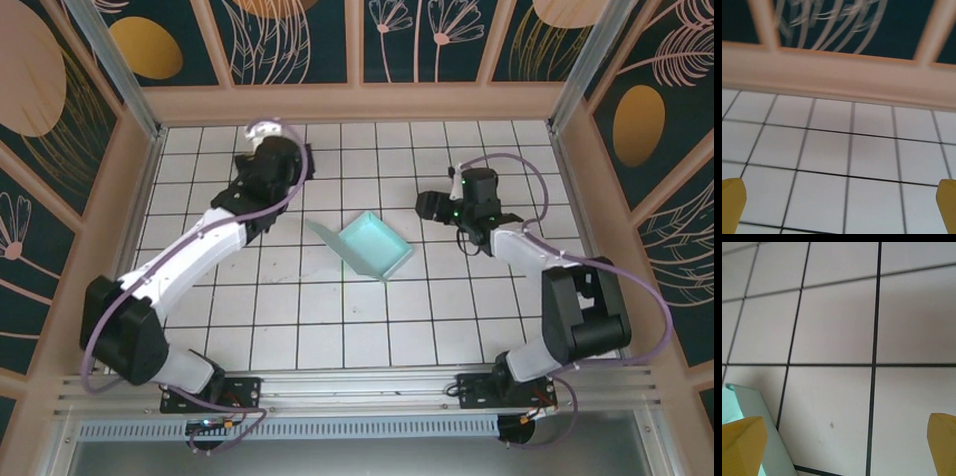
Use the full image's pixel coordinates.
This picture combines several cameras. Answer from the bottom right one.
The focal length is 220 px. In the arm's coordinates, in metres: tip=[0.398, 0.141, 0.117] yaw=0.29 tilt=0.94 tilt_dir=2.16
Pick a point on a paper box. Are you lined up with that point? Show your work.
Paper box: at (748, 402)
Where the gripper would land if it went straight down: (892, 433)
Gap right in the picture ~ -0.135 m
Gap up in the picture ~ 0.032 m
Picture right, in the arm's axes = (cos(yaw), sin(yaw)) = (cos(0.29), sin(0.29)) = (0.958, 0.286)
Picture up, in the arm's axes = (-sin(yaw), cos(yaw)) = (-0.286, 0.958)
Move = gap right * picture right + gap up * picture up = -0.135 * (0.958, 0.286) + 0.032 * (-0.286, 0.958) = (-0.138, -0.008) m
Goal = tip + move = (0.398, 0.141) + (-0.138, -0.008) = (0.260, 0.133) m
Distance to move = sqrt((-0.138)**2 + (-0.008)**2) = 0.138 m
Lined up (within 0.02 m)? 0.138 >= 0.02, so no
